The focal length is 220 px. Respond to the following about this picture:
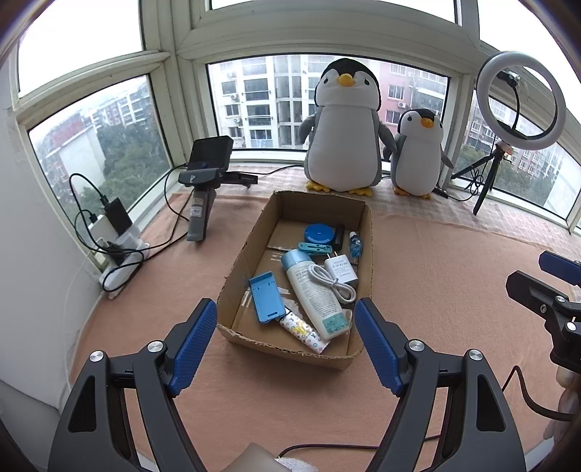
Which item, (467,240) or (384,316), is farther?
(467,240)

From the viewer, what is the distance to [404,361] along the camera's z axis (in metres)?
0.063

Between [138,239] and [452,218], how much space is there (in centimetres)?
69.5

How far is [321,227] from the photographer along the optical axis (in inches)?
14.74

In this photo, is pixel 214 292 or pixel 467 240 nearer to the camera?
pixel 214 292

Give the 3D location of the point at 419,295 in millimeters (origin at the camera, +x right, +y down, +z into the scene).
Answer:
(203, 82, 291)

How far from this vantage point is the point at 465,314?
0.828ft

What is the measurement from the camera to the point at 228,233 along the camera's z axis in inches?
15.95

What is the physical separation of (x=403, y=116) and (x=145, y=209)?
2.079 ft

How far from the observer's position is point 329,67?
34.6cm

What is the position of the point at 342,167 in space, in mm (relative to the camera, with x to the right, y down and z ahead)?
(117, -153, 436)

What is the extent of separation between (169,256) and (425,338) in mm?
443

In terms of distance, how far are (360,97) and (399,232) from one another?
0.890 ft

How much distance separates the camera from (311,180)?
19.78 inches

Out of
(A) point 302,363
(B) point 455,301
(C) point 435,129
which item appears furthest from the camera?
(C) point 435,129

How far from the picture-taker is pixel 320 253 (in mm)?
338

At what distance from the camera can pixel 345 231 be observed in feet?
1.265

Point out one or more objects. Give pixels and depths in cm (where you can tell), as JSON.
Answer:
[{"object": "blue cap", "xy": [296, 259], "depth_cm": 31.5}, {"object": "open cardboard box", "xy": [236, 269], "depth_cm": 27.9}, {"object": "white charger", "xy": [341, 271], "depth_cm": 30.4}, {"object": "blue round case", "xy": [319, 234], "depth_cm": 36.3}, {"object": "tripod", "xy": [497, 156]}, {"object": "patterned tube", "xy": [301, 330], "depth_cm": 25.4}]
